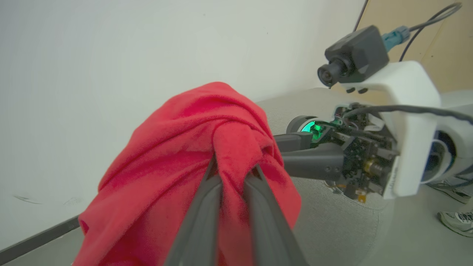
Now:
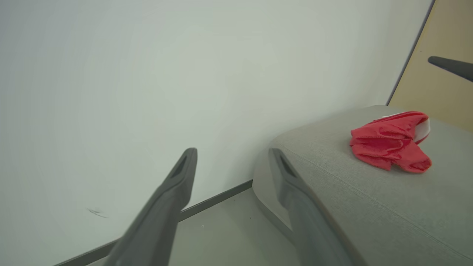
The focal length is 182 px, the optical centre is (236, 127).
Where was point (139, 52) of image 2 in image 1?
[55, 24]
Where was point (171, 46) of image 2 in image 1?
[93, 19]
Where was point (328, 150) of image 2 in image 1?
hidden
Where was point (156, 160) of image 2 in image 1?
[88, 142]
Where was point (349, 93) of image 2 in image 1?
[291, 78]
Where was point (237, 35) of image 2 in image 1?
[170, 12]
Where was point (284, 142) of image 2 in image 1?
hidden
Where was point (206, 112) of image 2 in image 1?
[141, 91]
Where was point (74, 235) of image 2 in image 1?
[0, 226]
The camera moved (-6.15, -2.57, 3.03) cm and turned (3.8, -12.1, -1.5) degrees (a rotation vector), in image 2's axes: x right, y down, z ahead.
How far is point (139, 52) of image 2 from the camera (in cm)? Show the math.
Match in image 1: (55, 24)
Lens distortion: too large to triangulate
Estimated depth: about 34.4 cm
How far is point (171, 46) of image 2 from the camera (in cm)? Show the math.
Match in image 1: (93, 19)
Lens distortion: too large to triangulate
Estimated depth: about 37.3 cm
